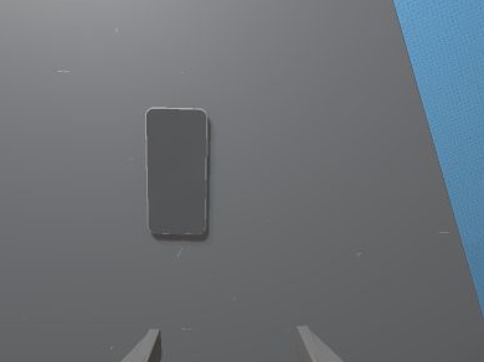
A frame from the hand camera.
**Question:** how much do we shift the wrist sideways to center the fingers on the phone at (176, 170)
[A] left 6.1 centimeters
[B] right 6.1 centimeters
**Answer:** [A] left 6.1 centimeters

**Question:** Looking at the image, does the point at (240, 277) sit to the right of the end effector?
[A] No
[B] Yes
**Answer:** [B] Yes

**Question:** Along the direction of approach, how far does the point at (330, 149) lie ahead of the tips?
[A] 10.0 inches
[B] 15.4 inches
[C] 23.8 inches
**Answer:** [A] 10.0 inches

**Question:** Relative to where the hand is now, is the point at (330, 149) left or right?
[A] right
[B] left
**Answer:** [A] right

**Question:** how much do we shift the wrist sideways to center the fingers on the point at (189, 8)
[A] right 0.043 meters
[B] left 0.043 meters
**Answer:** [B] left 0.043 meters

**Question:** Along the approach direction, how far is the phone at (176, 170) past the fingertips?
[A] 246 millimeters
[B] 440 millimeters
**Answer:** [A] 246 millimeters

